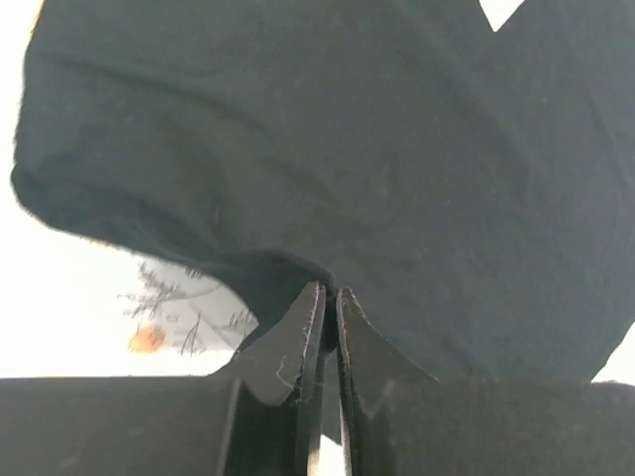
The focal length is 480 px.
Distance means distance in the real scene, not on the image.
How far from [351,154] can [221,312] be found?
0.440ft

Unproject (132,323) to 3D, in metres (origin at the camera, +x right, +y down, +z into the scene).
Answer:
(-0.108, 0.050, 0.282)

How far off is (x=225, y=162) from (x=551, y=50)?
0.285 meters

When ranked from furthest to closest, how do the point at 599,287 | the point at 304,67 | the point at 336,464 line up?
the point at 599,287 → the point at 336,464 → the point at 304,67

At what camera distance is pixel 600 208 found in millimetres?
474

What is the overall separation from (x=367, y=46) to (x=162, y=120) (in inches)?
5.38

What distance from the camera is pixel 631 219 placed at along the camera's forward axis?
19.99 inches

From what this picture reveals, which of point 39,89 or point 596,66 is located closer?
point 39,89

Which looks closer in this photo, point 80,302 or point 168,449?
point 168,449

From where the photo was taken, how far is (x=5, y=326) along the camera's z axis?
251 millimetres

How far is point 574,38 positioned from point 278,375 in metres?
0.424

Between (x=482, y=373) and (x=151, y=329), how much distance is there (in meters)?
0.320

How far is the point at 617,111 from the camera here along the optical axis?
0.440m

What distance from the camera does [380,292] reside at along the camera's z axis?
1.205 ft

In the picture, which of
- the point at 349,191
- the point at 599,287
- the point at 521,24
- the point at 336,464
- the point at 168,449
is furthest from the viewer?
the point at 599,287

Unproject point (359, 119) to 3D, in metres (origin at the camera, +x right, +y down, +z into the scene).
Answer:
(0.028, -0.078, 0.314)

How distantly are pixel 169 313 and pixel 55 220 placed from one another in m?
0.085

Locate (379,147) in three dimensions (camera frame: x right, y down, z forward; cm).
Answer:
(4.3, -6.3, 32.8)

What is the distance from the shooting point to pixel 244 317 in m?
0.317

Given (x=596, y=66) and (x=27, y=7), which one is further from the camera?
(x=596, y=66)

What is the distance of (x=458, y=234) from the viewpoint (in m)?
0.389

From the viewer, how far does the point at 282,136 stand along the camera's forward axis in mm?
292

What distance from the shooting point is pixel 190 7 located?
24.8cm
